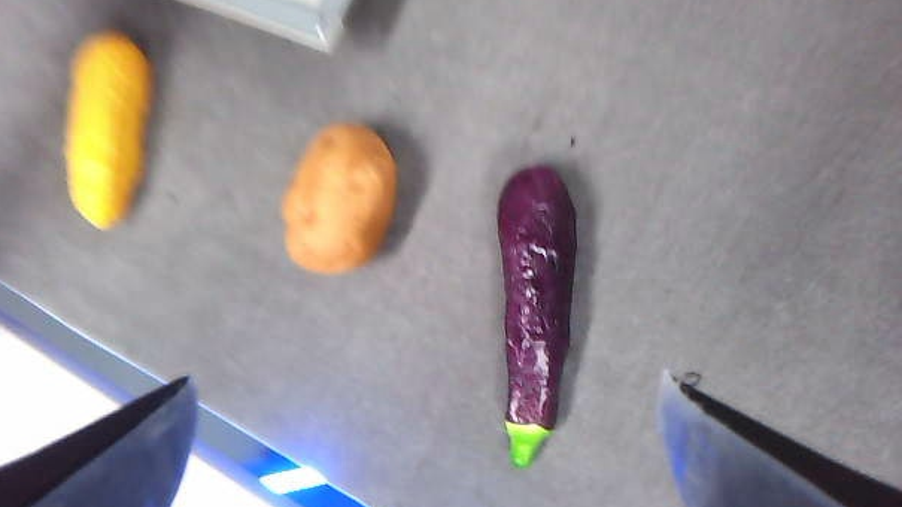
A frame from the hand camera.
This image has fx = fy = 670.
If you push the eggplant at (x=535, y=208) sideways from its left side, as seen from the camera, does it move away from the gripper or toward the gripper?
away from the gripper
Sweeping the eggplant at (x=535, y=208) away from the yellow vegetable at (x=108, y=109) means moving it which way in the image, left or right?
right
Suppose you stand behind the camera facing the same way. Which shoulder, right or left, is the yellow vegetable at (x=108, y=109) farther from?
right
